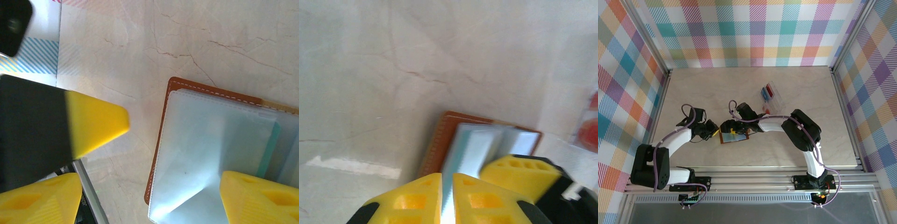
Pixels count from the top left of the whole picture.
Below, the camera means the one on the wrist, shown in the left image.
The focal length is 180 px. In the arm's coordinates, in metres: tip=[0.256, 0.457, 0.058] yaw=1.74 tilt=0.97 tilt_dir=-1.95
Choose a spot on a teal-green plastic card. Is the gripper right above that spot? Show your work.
Teal-green plastic card: at (270, 150)
Where the gripper would land: (179, 172)
Error right in the image ≈ 0.041 m
Error up in the image ≈ 0.017 m
Image right, in the arm's axes = (cos(yaw), sin(yaw)) = (cos(1.74), sin(1.74)) = (-0.168, 0.986)
Image up, in the arm's axes = (-sin(yaw), cos(yaw)) = (-0.986, -0.168)
Move = error right · image right + error up · image up = 0.041 · (-0.168, 0.986) + 0.017 · (-0.986, -0.168) = (-0.024, 0.038) m
New position = tip + move = (0.256, 0.457) + (-0.024, 0.038) = (0.232, 0.495) m
Length of the move = √((-0.024)² + 0.038²) = 0.045 m
Lined up (within 0.02 m)? 0.045 ≥ 0.02, so no
